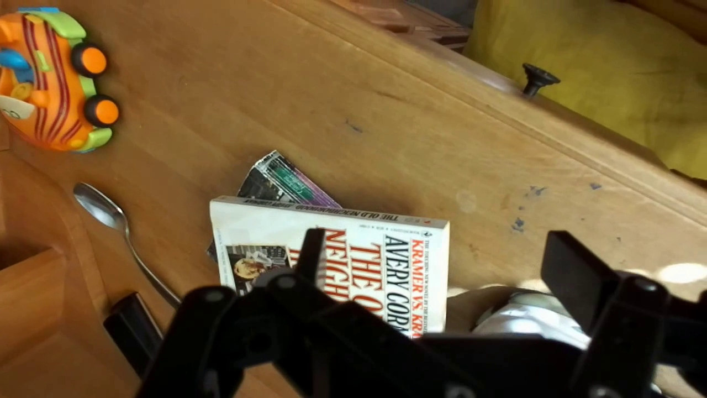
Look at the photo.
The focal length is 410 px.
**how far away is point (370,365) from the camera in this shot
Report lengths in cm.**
Around 8cm.

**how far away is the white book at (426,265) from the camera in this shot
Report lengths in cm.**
Around 25cm.

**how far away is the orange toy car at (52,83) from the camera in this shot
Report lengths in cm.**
Around 33cm.

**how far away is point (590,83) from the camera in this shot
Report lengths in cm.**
Around 42cm.

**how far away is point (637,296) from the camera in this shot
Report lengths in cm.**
Around 11cm.

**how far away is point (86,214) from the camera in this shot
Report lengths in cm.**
Around 45cm.

